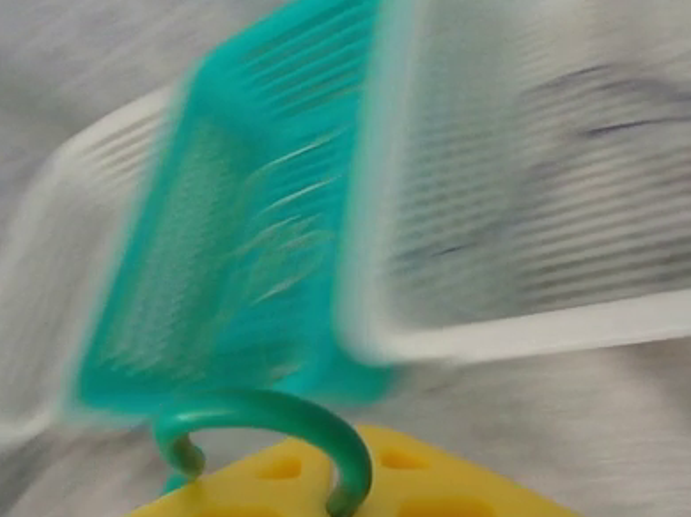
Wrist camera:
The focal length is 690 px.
**Question:** Depth-wise, the surface at (x=465, y=202) or the teal basket @ (x=261, y=225): which comes first?
**Answer:** the surface at (x=465, y=202)

**Question:** How far from the camera would you say the surface at (x=275, y=408) is in centimeters? No need to be exact.
**Answer:** ~7 cm

**Question:** Seen from the camera, which is farther off, the surface at (x=270, y=505) or the surface at (x=57, y=406)?
**Answer:** the surface at (x=57, y=406)

**Question:** How far back from the lens is the surface at (x=107, y=418) in centimeters? No need to be exact.
**Answer:** ~47 cm

**Question:** Let me check the distance from the surface at (x=465, y=202) to the teal basket @ (x=261, y=225). [centimeters] No need to be exact.
**Answer:** ~26 cm

